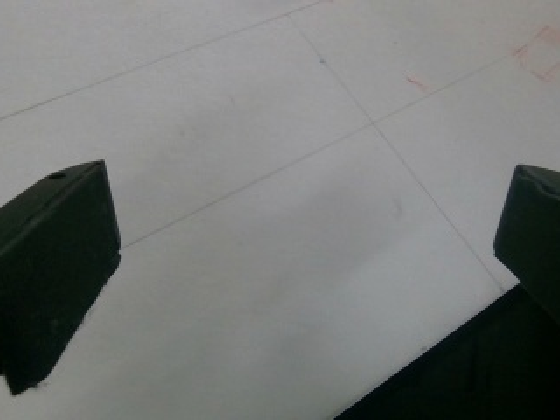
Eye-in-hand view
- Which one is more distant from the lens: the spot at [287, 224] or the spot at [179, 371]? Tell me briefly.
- The spot at [287, 224] sits farther back.
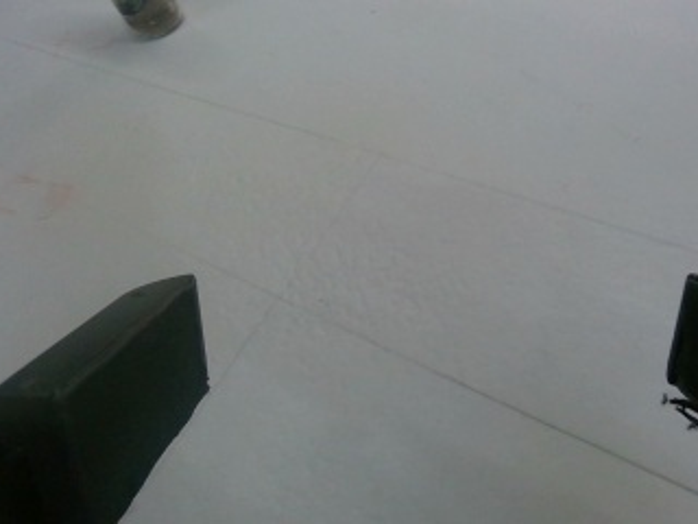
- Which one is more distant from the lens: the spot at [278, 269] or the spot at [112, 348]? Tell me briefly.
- The spot at [278, 269] sits farther back.
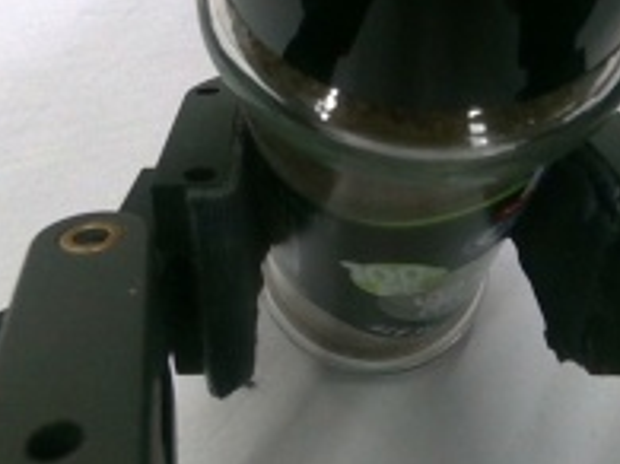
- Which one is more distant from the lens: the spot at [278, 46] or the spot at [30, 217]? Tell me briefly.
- The spot at [30, 217] sits farther back.
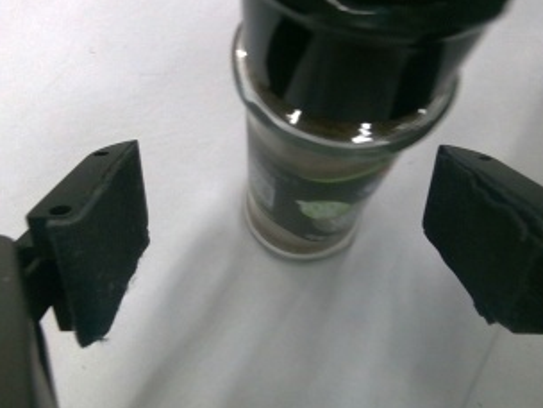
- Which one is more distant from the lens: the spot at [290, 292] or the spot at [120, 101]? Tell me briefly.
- The spot at [120, 101] sits farther back.
